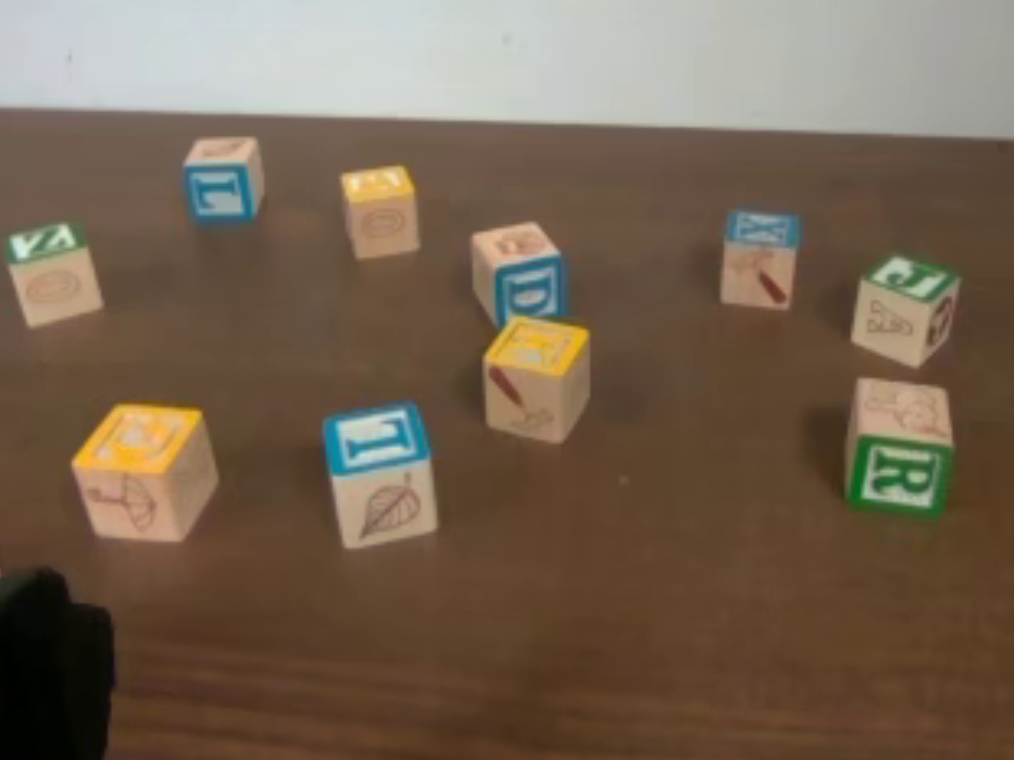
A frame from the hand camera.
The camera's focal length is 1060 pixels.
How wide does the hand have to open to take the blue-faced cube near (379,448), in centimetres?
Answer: around 2.8 centimetres
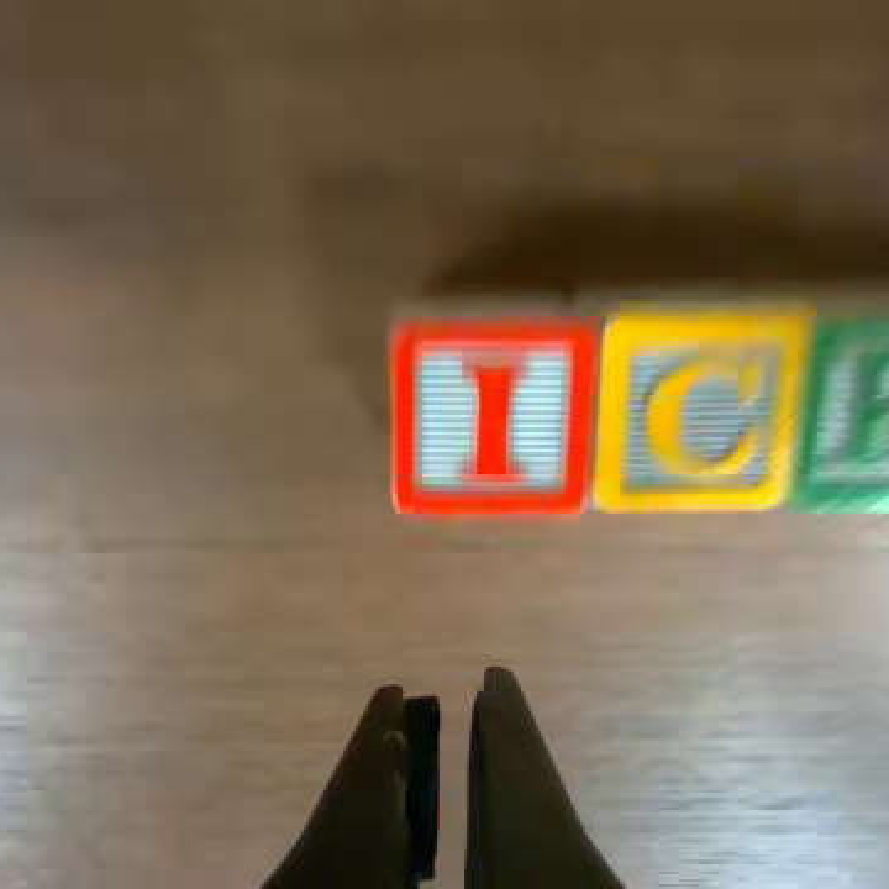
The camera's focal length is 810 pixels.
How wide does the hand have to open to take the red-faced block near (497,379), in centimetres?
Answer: around 2.7 centimetres
